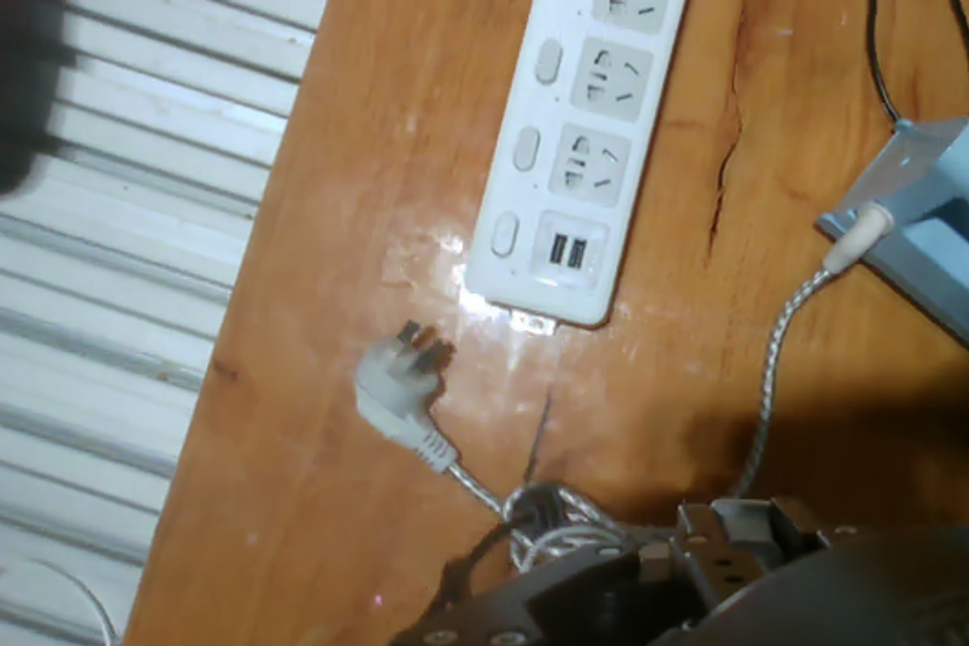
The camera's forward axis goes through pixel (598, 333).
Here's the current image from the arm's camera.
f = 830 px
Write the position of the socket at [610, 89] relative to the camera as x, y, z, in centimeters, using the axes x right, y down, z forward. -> 0.5, -10.7, 36.4
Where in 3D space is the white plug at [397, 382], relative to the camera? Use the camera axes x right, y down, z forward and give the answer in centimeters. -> -8.7, 2.1, 35.7
